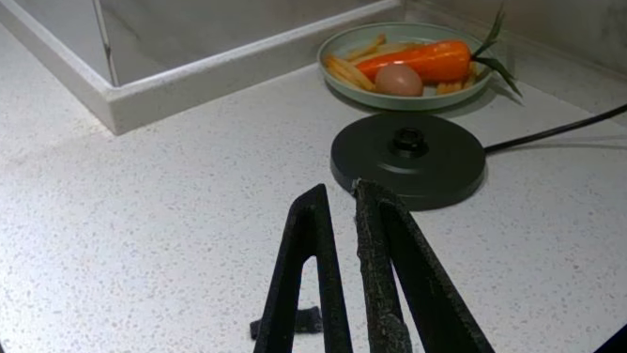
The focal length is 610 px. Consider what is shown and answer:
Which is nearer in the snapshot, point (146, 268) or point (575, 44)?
point (146, 268)

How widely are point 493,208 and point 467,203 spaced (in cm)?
2.1

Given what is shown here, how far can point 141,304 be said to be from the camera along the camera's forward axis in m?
0.428

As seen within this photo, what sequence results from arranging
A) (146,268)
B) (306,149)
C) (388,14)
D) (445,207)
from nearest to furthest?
(146,268), (445,207), (306,149), (388,14)

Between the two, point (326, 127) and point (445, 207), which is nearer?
point (445, 207)

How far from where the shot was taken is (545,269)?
44.6 centimetres

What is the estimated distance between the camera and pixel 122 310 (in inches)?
16.73

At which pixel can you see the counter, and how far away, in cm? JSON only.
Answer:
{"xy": [124, 253], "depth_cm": 47.3}

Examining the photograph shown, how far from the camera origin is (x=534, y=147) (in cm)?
57.3

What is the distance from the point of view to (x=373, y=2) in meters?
0.774

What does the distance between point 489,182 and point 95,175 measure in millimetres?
356

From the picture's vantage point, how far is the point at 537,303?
42.0 cm

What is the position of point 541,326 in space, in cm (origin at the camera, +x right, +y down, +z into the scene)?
(15.2, 10.1, 40.3)

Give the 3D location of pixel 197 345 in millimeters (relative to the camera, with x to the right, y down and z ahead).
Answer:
(-78, 114, 398)

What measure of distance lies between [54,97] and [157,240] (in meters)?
0.291

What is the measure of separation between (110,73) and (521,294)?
426 mm

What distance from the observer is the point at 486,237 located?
47.6cm

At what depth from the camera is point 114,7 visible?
56.8 cm
